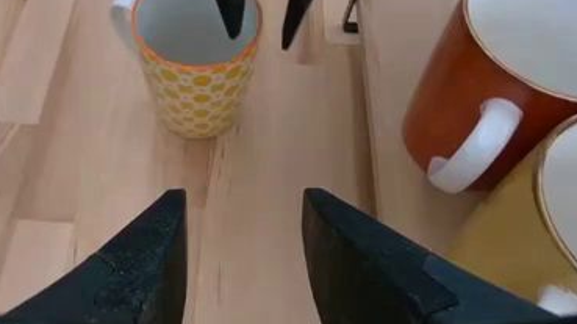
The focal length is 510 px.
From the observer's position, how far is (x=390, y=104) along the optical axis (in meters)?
0.379

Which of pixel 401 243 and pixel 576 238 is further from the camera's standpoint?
pixel 576 238

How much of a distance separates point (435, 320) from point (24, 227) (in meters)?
0.345

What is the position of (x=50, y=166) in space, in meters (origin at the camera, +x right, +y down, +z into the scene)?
(-0.180, 0.004, 0.363)

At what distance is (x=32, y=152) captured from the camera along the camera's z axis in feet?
1.198

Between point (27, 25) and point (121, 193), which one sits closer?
point (121, 193)

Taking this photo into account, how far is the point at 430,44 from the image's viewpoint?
40.9 cm

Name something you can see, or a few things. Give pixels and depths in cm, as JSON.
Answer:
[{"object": "yellow-patterned mug", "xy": [199, 88], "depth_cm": 31.5}, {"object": "red mug", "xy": [527, 71], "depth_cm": 25.1}]

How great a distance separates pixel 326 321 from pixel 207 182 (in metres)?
0.289

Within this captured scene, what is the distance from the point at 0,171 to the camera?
13.96 inches

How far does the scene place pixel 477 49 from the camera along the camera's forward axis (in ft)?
0.844

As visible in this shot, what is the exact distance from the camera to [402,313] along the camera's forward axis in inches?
2.74

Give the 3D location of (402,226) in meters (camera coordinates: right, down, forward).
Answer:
(0.069, 0.039, 0.336)

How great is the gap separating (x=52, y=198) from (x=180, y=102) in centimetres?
12.2

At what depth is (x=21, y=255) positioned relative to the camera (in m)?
0.331

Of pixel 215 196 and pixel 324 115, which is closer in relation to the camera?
pixel 215 196

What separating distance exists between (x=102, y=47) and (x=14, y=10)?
0.097m

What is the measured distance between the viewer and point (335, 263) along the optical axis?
9.1cm
